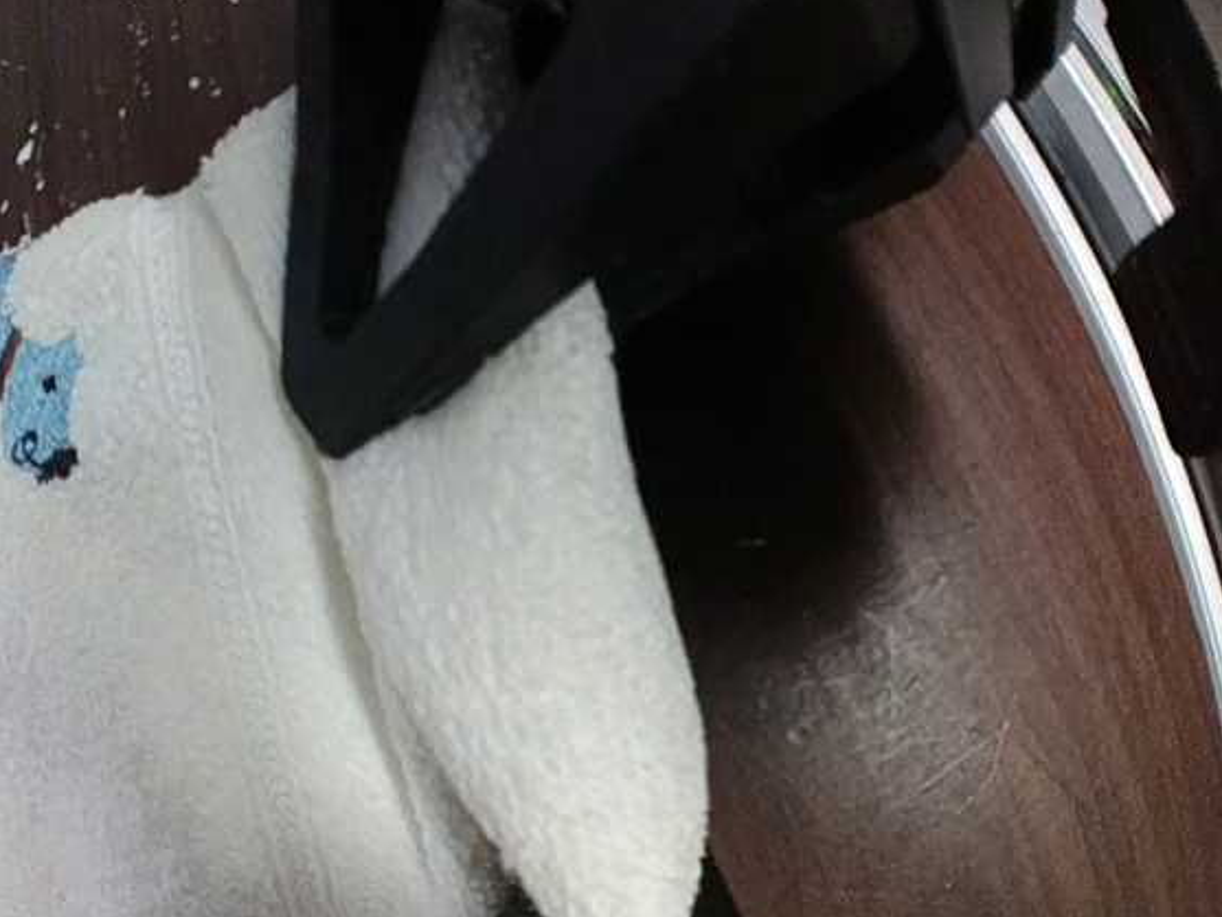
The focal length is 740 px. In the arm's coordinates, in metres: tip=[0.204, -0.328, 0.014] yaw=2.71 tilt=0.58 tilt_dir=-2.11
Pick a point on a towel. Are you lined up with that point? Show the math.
Towel: at (249, 703)
Going straight down, the gripper lands at: (619, 850)
Gap right in the image ≈ -0.049 m
Gap up in the image ≈ 0.020 m
Image right, in the arm's axes = (cos(yaw), sin(yaw)) = (cos(2.71), sin(2.71)) = (-0.908, 0.418)
Image up, in the arm's axes = (-sin(yaw), cos(yaw)) = (-0.418, -0.908)
Move = gap right × image right + gap up × image up = -0.049 × (-0.908, 0.418) + 0.020 × (-0.418, -0.908) = (0.036, -0.039) m
Goal = tip + move = (0.204, -0.328) + (0.036, -0.039) = (0.240, -0.367) m
Length of the move = √(0.036² + (-0.039)²) = 0.053 m
Lined up (within 0.02 m)? 0.053 ≥ 0.02, so no
